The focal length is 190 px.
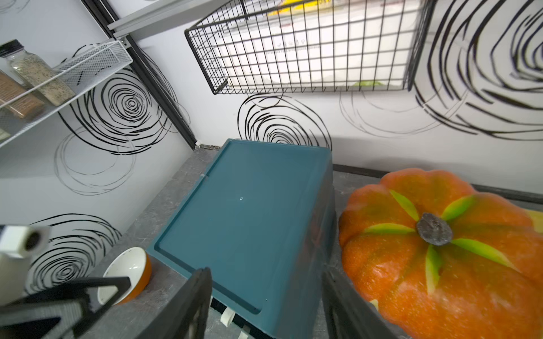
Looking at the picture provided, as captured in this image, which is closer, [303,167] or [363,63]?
[363,63]

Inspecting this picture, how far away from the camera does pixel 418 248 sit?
237 millimetres

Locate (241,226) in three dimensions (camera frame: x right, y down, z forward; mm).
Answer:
(-28, 64, 224)

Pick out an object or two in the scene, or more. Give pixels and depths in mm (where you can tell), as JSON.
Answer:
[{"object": "orange pumpkin", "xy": [440, 249], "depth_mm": 230}, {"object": "bowl", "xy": [126, 272]}]

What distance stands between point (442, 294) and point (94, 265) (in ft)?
2.834

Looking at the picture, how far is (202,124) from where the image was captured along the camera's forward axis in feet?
2.429

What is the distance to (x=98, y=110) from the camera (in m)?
0.563

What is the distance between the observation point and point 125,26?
504 millimetres

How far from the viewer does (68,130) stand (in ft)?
1.695

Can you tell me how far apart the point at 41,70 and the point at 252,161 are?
0.500 metres

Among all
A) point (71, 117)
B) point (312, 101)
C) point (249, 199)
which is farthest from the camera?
point (71, 117)

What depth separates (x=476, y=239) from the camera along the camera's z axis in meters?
0.220

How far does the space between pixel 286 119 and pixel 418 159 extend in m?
0.326

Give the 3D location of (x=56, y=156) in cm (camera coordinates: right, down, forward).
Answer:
(-56.0, -2.9, 50.6)

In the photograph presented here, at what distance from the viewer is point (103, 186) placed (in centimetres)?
60.1

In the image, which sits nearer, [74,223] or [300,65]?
[300,65]

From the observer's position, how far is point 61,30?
474 millimetres

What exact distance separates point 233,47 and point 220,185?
17.1 centimetres
